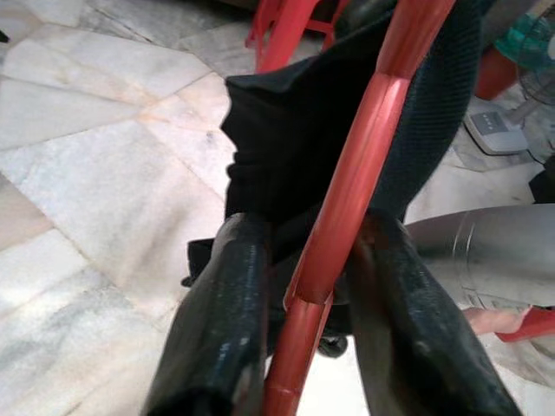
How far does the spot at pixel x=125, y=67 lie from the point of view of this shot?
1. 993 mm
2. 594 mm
1

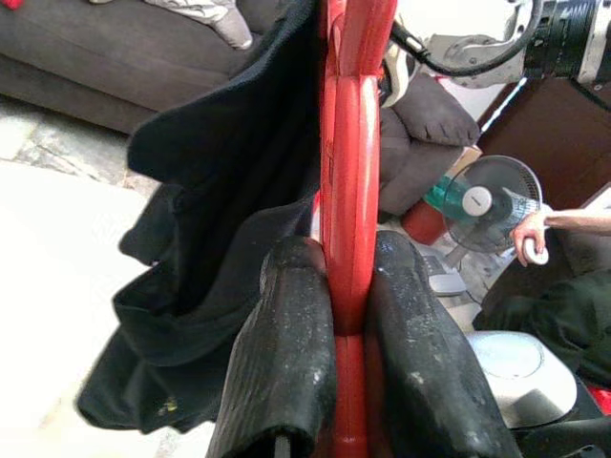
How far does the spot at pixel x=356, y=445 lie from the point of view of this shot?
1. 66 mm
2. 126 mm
1

